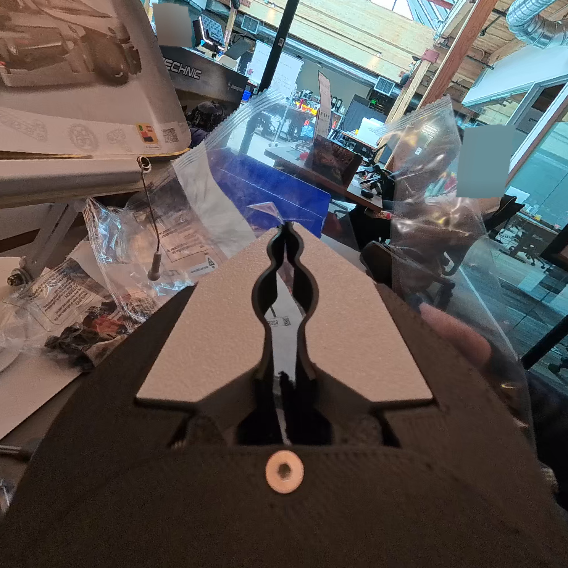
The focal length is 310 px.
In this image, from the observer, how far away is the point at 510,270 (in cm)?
425.6

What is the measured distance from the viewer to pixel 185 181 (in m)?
0.241

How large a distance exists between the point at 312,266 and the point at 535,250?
5249 mm

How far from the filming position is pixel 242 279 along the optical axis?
0.320 ft

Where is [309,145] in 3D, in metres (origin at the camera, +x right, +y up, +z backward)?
(0.018, 0.101, -0.211)

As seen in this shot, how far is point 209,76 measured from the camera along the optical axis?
1.713 ft

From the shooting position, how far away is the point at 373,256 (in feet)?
0.899

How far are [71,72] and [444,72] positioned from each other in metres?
4.290

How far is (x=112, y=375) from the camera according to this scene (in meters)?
0.071

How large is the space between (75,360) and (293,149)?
0.257 m

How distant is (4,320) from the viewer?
26.3cm

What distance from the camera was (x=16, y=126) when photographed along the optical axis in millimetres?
163

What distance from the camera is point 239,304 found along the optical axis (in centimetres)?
8.9

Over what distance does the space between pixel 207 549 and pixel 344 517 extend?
19mm

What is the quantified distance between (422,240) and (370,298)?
0.202 feet

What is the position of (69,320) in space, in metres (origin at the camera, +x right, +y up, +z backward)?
(-0.197, -0.030, -0.290)

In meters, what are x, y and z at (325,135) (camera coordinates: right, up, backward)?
(0.305, 1.115, -2.169)

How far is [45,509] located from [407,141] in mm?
251
